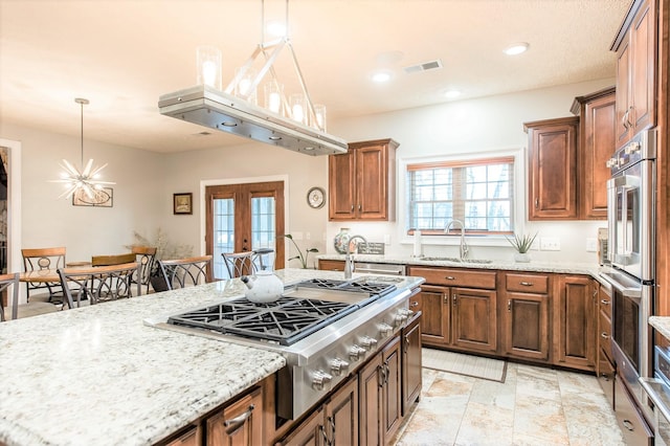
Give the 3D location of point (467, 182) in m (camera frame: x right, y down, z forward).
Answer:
(1.54, -0.47, 4.25)

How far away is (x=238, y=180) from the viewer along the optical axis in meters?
6.38

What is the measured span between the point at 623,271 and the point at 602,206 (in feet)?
3.59

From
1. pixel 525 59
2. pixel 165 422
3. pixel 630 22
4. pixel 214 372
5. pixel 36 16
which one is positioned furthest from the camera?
pixel 525 59

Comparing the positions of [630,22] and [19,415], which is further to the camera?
[630,22]

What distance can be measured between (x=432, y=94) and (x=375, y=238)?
1.82 meters

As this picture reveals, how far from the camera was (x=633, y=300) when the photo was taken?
1.95 metres

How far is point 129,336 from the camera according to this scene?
1315 millimetres

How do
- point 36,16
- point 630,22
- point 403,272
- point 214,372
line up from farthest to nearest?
point 403,272 > point 36,16 > point 630,22 > point 214,372

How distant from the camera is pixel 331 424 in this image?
4.54 ft

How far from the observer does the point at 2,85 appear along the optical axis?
12.0ft

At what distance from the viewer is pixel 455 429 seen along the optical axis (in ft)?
7.75

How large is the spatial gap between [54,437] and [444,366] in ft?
10.5

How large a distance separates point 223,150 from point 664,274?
244 inches

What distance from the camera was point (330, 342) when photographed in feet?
4.17

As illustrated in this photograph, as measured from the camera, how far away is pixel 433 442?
222 cm

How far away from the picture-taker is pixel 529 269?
10.8ft

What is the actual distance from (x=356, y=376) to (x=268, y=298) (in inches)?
21.2

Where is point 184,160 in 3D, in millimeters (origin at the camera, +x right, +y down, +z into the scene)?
(-2887, -1197, 7004)

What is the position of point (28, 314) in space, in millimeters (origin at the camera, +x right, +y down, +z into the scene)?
(-2868, 858, 3414)

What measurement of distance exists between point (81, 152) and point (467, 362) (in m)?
6.36

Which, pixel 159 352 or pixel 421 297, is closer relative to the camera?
pixel 159 352

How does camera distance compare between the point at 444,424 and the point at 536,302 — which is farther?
the point at 536,302
